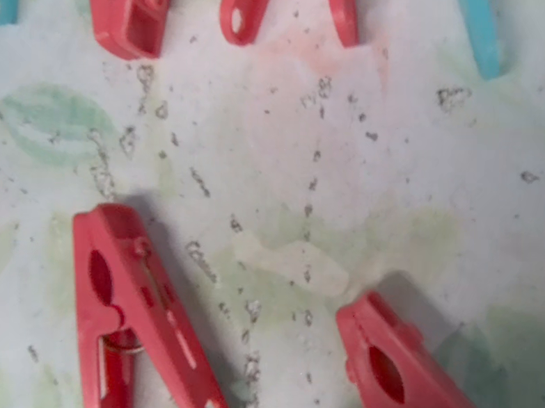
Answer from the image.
Input: Of the two, pixel x=365, y=393 and pixel x=106, y=362, which one is farther back?
Output: pixel x=106, y=362
Input: What's the range from the camera to pixel x=426, y=108?
Output: 0.102 m
Input: What's the distance to pixel x=282, y=110 from the camera position?
Output: 0.115 m
